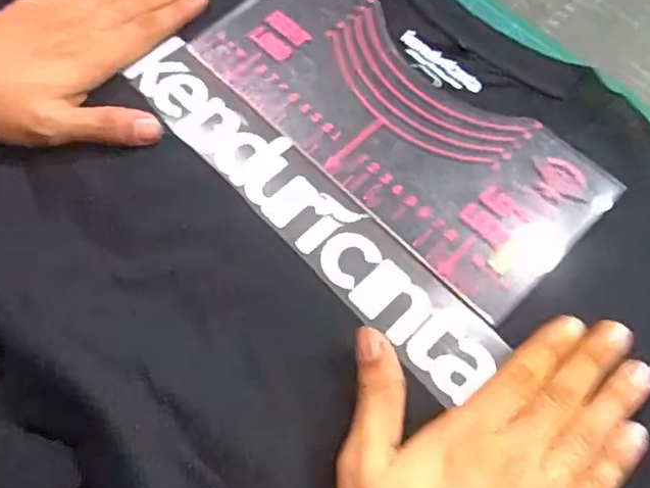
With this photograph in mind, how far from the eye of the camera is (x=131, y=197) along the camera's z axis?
0.35m

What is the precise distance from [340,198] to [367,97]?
2.81 inches

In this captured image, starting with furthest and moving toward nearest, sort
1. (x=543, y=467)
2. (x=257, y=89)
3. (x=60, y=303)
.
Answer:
(x=257, y=89) > (x=60, y=303) > (x=543, y=467)

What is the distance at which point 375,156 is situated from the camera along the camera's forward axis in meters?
0.34

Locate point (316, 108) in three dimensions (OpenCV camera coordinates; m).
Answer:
(-0.005, -0.084, 0.359)

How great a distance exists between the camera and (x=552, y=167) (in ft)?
1.12

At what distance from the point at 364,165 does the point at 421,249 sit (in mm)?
60

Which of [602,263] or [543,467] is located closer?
[543,467]

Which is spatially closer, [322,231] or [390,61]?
[322,231]

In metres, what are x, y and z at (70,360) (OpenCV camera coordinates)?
(-0.130, 0.059, 0.301)

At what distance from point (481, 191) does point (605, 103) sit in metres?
0.10

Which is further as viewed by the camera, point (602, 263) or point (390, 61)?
point (390, 61)

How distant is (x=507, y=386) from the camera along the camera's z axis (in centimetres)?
28.5

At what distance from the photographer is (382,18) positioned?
1.263 ft

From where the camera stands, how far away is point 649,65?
0.38 meters

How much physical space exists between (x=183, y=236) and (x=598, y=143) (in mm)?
251

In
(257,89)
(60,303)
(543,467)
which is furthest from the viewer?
(257,89)

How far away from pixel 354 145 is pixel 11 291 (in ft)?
0.68

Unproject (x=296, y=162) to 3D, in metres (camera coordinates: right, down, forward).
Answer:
(-0.017, -0.049, 0.349)

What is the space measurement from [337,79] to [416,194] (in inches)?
3.67

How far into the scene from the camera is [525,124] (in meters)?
0.35

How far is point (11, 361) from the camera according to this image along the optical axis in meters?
0.29

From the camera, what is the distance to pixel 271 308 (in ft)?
1.05
